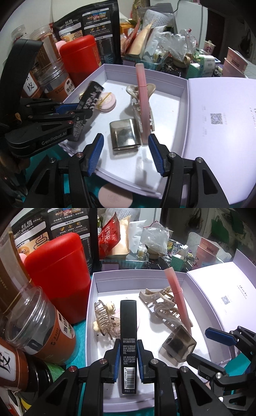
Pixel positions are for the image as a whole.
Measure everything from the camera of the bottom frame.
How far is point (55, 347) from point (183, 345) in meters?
0.18

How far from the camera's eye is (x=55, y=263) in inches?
3.41

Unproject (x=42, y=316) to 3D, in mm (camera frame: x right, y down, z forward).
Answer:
(-89, 3, 76)

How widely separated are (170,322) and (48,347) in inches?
7.63

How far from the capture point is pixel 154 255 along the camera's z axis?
35.9 centimetres

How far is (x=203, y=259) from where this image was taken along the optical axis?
0.845 feet

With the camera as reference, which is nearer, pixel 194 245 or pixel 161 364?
pixel 161 364

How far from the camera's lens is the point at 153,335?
6.69 inches

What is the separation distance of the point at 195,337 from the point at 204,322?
3.7 cm

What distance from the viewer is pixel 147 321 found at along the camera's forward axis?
0.18m

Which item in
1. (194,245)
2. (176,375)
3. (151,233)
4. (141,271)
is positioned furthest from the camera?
(194,245)

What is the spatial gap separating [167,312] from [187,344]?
6.9 centimetres

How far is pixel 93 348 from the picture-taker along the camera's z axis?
0.425 feet

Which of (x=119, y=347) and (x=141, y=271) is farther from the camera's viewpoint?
(x=141, y=271)

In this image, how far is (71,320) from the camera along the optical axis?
16.3 cm

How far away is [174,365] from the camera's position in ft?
0.46

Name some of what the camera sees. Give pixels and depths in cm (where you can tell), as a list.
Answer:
- red canister (61, 274): 10.1 cm
- open white box (91, 297)
- black Quaker bag (51, 225)
- long black cosmetic box (128, 336): 10.5 cm
- pink tube (179, 297): 13.9 cm
- box lid (226, 294)

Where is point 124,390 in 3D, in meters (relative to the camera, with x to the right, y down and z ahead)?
(-0.004, 0.093, 0.092)
